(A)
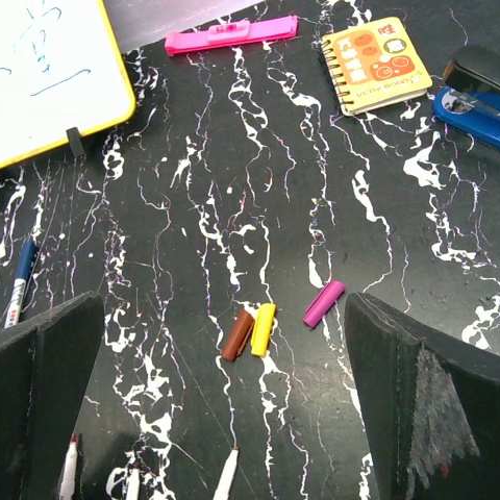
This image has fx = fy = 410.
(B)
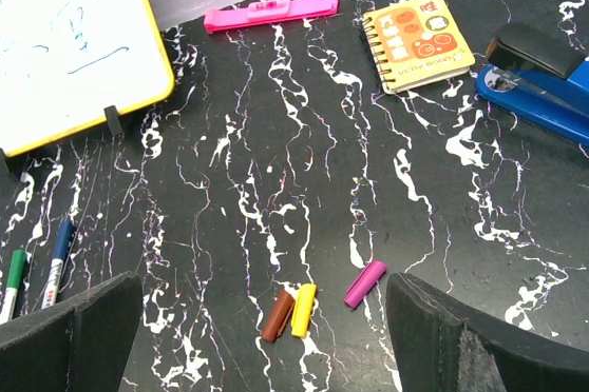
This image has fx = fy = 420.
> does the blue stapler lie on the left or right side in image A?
Right
